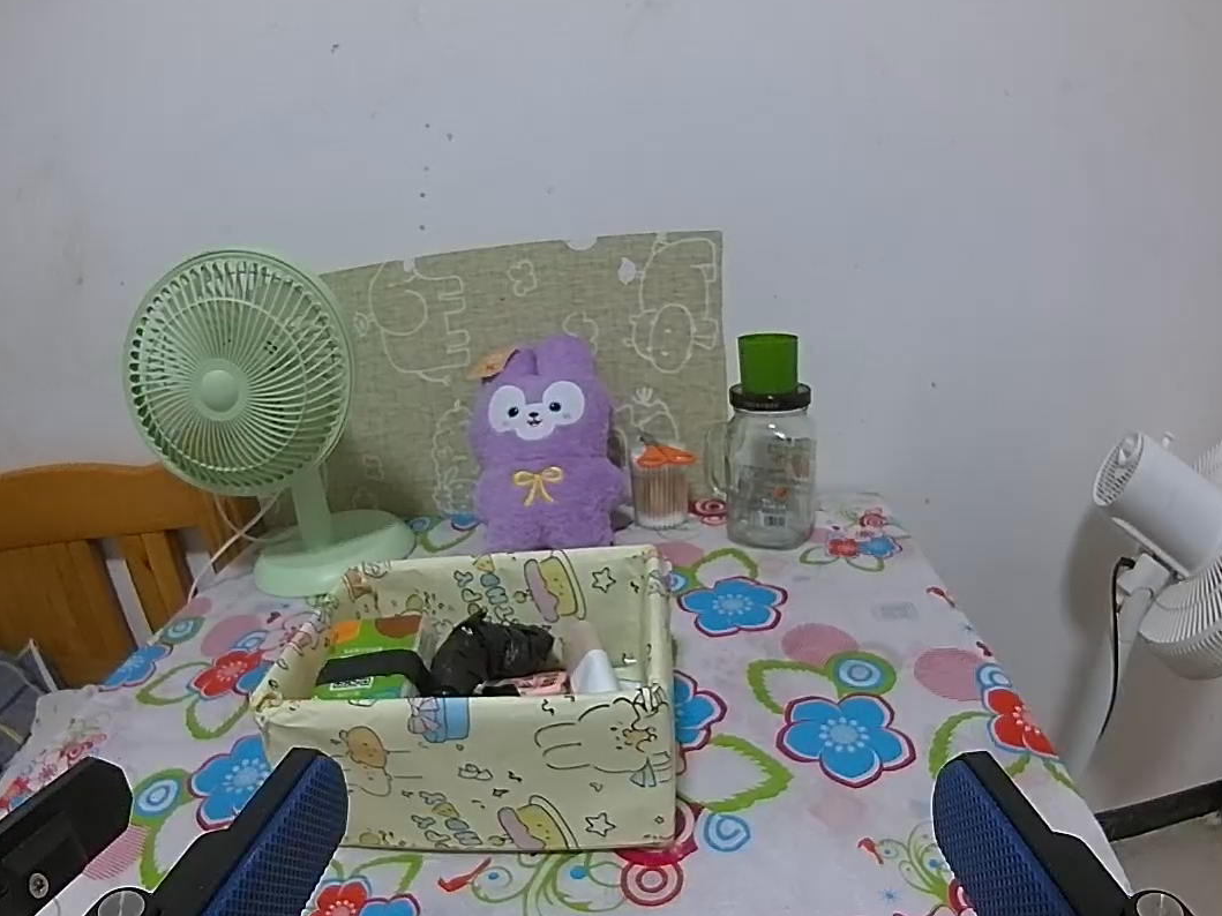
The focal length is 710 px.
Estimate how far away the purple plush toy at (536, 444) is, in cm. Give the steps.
True span ≈ 13.0 cm
Endpoints: (473, 451), (610, 437)
Apparent span = sqrt((610 - 473)^2 + (451 - 437)^2) = 138 px
Depth = focal length * true span / apparent span = 710 * 13.0 / 138 = 66.9 cm
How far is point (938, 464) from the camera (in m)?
0.752
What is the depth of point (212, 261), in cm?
46.0
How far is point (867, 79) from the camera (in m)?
0.582
